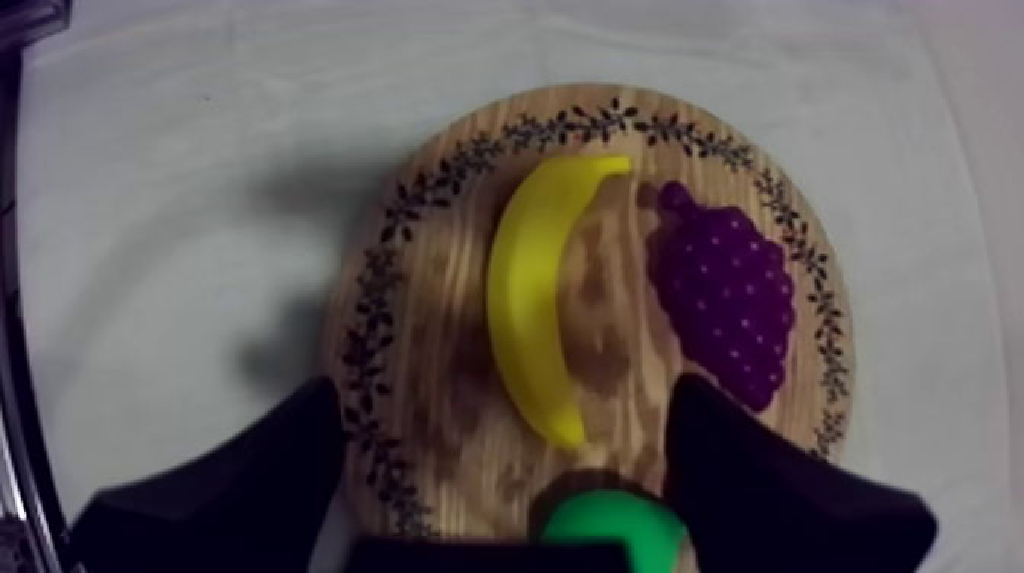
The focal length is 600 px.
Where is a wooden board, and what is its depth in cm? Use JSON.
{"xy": [450, 464], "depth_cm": 27.1}
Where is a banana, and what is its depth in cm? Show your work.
Position in the image: (556, 191)
Edge pixels: (525, 418), (569, 157)
Apparent size = √((569 − 525)² + (418 − 157)²) = 265 px
Physical size ≈ 12.6 cm
Distance = focal length × physical size ÷ apparent size = 600 × 12.6 ÷ 265 = 28.5 cm
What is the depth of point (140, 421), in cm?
23.8
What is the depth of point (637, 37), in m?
0.324
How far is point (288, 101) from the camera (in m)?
0.270
